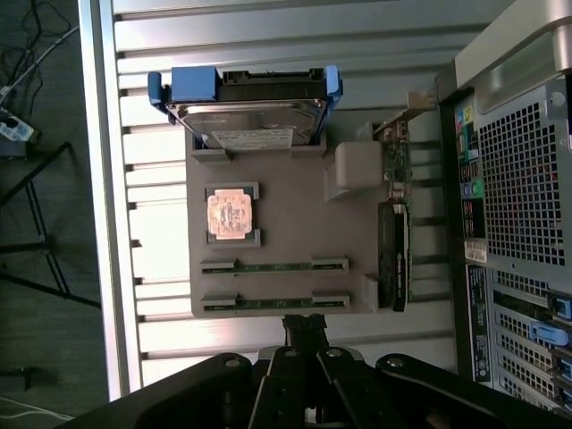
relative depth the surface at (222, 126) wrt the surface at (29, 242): -96.1 centimetres
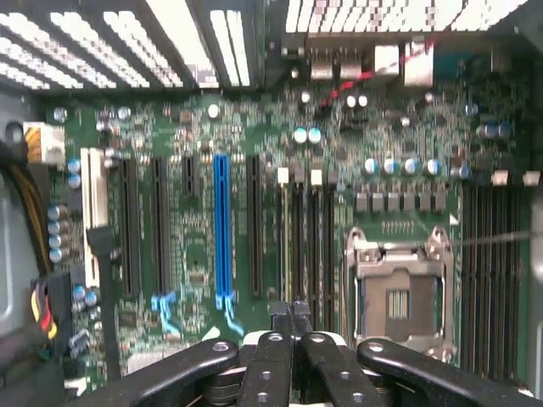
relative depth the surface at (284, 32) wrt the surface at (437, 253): -3.9 centimetres
